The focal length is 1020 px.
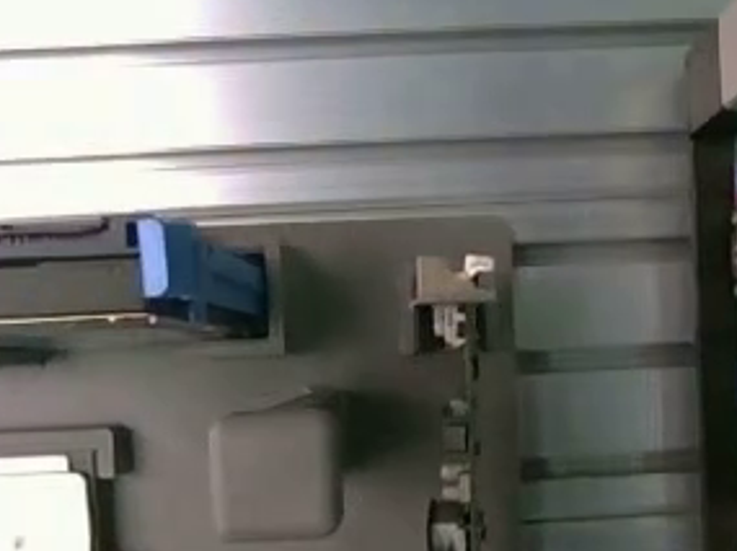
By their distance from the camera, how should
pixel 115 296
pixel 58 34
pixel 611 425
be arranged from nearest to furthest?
pixel 115 296, pixel 611 425, pixel 58 34

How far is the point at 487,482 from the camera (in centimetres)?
36.7

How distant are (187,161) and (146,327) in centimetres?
15.6

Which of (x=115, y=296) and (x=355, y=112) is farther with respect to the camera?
(x=355, y=112)

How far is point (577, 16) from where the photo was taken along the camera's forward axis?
15.05 inches

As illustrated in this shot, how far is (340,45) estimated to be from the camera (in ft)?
1.275

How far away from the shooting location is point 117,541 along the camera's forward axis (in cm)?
37.2

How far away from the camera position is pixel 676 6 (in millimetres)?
380

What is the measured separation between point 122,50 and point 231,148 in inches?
2.13

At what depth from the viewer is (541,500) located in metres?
0.372

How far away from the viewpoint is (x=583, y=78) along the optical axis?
1.249 ft

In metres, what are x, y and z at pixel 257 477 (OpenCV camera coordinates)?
(-0.025, 0.046, 0.232)

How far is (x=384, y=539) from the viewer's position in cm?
36.7

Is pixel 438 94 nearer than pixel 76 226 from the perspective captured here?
No

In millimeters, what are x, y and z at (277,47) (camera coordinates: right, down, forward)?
(-32, -83, 390)

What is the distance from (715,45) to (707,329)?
0.320 feet

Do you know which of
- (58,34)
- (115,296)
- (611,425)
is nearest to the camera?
(115,296)

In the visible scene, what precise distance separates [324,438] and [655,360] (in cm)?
18.2

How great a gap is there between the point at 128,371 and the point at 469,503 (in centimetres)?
14.6

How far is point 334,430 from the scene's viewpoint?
0.235 m

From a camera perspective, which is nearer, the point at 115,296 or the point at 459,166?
the point at 115,296

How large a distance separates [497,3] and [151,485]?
0.217 metres

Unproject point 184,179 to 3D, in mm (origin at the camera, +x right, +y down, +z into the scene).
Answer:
(-67, -34, 388)
